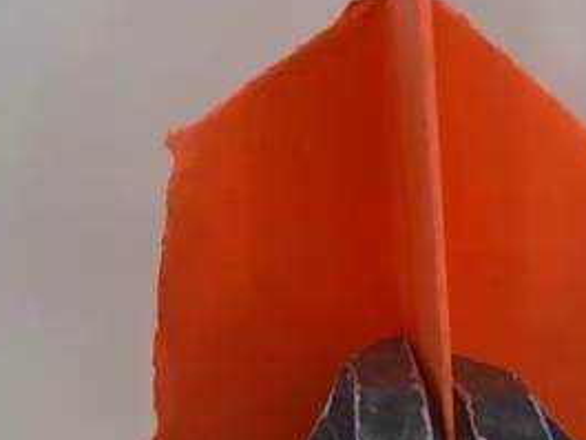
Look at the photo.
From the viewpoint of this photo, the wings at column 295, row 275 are 11 centimeters away.
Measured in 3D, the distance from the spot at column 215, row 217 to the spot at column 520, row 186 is 4 centimeters.
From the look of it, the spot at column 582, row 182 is 11 centimeters from the camera.
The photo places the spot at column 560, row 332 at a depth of 11 centimeters.
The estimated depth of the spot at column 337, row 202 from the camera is 11 centimeters.
